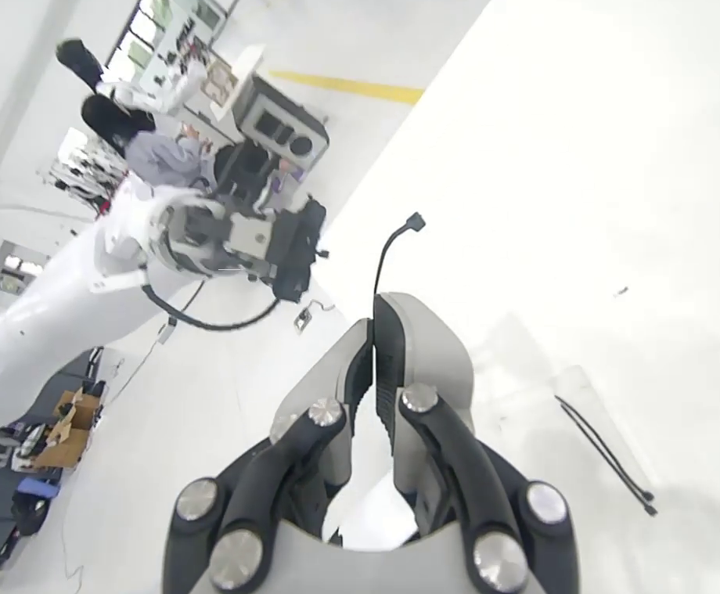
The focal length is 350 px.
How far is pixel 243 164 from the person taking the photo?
0.30 meters

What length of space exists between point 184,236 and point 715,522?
37.4 centimetres

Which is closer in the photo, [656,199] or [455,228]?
[656,199]

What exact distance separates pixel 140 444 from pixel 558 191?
3.27m

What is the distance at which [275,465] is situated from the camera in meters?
0.07

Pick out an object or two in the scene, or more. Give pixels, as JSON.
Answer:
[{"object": "clear sheet", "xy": [595, 397]}, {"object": "zip tie", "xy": [415, 223]}]

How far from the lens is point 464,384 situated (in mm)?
96

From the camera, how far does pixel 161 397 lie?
2.80m

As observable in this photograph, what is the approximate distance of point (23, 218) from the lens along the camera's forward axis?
17.982 ft

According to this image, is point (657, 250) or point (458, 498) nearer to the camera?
point (458, 498)

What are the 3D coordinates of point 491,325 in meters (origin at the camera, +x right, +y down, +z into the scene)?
(0.135, 0.031, 0.351)

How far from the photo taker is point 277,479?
2.73 inches

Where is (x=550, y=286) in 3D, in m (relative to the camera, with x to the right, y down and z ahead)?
(0.182, -0.009, 0.324)

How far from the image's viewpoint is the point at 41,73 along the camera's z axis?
5.35 metres

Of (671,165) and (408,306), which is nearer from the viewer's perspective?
(408,306)

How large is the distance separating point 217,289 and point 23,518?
11.135 feet

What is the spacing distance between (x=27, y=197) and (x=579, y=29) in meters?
7.42

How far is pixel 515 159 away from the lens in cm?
41.9
